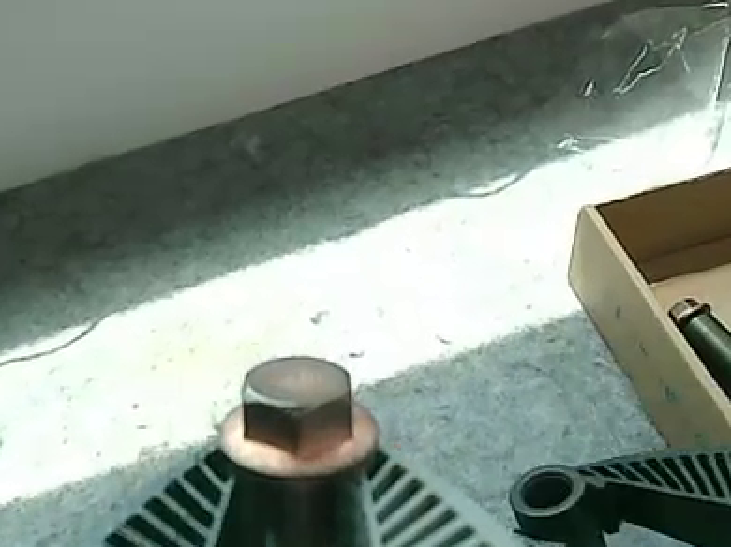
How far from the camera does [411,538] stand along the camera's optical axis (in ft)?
0.326

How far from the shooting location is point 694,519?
7.40 inches

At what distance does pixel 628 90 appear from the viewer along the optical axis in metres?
0.518

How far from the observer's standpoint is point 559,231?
44.9 centimetres

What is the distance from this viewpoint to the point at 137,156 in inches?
20.35

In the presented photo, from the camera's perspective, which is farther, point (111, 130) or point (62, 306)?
point (111, 130)

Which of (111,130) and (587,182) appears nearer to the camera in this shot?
(587,182)

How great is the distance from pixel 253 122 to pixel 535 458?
28.3 centimetres

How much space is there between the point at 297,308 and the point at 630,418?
166 mm

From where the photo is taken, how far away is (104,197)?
19.42 inches

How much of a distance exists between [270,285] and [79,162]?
0.539 ft

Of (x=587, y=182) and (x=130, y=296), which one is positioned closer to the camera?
(x=130, y=296)

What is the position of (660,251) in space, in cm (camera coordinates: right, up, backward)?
(14.6, 1.0, -42.7)

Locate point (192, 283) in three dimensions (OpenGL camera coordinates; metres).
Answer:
(-0.091, -0.005, -0.441)

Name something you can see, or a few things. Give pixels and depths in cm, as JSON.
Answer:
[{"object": "bolt", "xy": [298, 418], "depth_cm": 11.1}]

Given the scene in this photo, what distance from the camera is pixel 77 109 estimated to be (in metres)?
0.490

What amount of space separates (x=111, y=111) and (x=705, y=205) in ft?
1.083

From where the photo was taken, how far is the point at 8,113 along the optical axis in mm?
475
